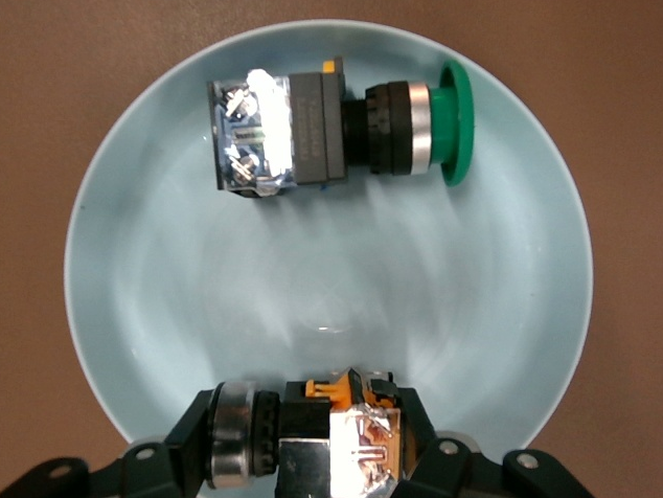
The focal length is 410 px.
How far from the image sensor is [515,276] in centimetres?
15.6

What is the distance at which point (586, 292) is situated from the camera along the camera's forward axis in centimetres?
14.1

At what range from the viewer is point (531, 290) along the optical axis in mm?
155

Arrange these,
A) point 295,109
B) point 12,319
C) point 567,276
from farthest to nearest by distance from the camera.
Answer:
point 12,319 → point 567,276 → point 295,109

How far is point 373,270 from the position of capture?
158 millimetres

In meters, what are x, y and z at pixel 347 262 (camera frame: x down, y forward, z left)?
(0.005, 0.158, -0.006)

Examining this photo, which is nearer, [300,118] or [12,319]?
[300,118]

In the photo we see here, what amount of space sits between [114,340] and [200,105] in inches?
3.73

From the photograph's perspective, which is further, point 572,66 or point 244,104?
point 572,66

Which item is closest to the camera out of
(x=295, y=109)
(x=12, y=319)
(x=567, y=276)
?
(x=295, y=109)

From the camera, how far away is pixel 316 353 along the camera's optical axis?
6.46 inches

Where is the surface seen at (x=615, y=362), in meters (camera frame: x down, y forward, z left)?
(0.047, 0.164, -0.117)

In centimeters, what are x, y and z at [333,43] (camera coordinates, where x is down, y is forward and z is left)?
(-6.7, 13.2, 0.0)

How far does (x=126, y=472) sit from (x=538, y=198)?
0.505ft

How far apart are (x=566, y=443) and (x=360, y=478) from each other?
10.0cm

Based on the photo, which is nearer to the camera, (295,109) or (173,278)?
(295,109)

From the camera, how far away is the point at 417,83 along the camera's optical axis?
4.83 inches

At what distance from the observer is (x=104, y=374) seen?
150mm

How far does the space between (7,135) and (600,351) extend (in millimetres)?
249

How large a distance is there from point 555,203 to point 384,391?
0.089m

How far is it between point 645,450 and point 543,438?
0.144ft

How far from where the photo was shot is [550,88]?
0.484 ft

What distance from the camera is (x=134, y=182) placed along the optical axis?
0.149 meters
